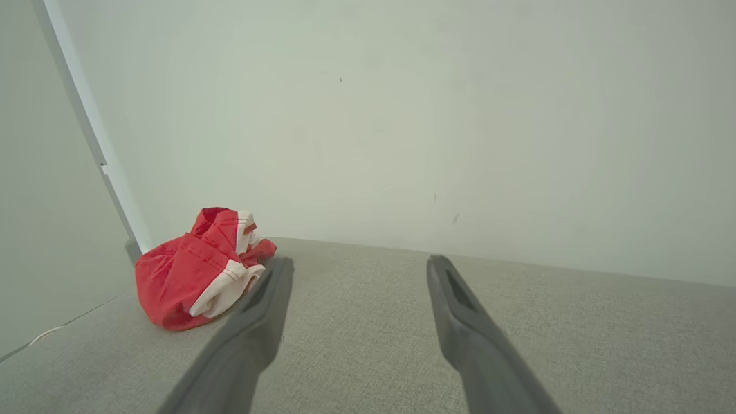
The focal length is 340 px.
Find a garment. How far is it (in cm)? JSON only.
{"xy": [198, 268], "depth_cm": 35.3}
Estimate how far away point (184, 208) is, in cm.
94.3
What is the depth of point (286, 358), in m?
0.283
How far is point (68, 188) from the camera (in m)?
0.933
